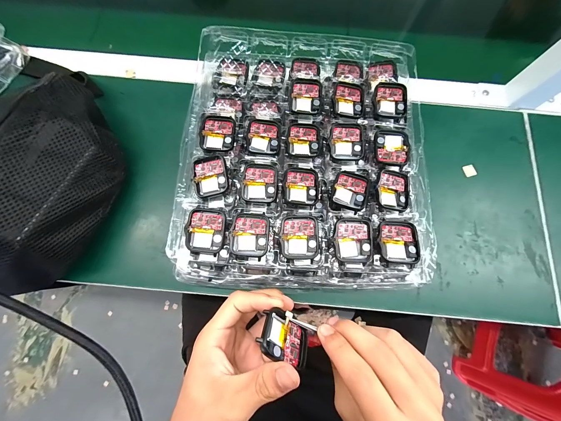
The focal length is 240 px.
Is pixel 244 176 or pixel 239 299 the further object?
pixel 244 176

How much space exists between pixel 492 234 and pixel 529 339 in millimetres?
1107

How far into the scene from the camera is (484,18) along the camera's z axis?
0.999 meters

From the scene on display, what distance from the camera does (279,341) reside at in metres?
0.188

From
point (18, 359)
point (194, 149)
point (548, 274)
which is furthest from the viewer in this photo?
point (18, 359)

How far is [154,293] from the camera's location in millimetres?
968

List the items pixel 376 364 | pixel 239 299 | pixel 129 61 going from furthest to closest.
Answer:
pixel 129 61 → pixel 239 299 → pixel 376 364

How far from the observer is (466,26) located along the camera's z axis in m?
1.051

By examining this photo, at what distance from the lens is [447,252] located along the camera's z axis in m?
0.308

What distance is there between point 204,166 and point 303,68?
18.1 centimetres

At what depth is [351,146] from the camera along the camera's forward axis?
27.3cm

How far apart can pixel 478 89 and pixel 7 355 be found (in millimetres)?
1547

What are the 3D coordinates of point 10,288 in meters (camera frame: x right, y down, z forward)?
(-0.298, 0.086, 0.266)

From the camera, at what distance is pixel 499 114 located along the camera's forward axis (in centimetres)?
35.7

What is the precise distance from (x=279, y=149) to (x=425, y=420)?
0.833ft

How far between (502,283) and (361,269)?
0.205 m

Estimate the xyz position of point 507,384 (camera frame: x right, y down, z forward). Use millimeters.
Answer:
(726, 558, 773)

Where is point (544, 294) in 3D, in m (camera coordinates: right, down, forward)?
(0.326, 0.103, 0.297)

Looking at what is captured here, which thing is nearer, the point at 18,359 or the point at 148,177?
the point at 148,177

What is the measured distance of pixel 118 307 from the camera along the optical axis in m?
0.927

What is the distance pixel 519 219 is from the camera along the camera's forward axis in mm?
322

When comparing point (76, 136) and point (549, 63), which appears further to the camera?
point (549, 63)

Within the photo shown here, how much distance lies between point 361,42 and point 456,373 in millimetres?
1197
